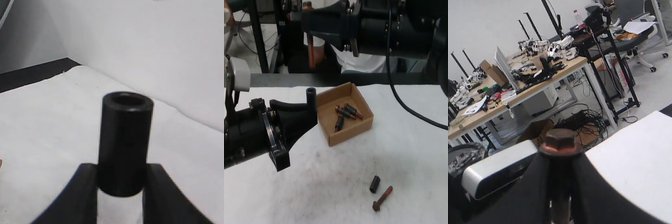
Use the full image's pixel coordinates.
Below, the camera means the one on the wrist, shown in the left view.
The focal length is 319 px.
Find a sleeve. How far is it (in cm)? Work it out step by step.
Pixel: (126, 142)
Endpoints: (118, 197), (128, 92)
Apparent span = sqrt((128 - 118)^2 + (197 - 92)^2) = 105 px
True span ≈ 3.8 cm
Depth = focal length * true span / apparent span = 319 * 3.8 / 105 = 11.5 cm
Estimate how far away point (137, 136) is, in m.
0.107
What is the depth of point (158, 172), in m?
0.108
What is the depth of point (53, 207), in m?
0.086
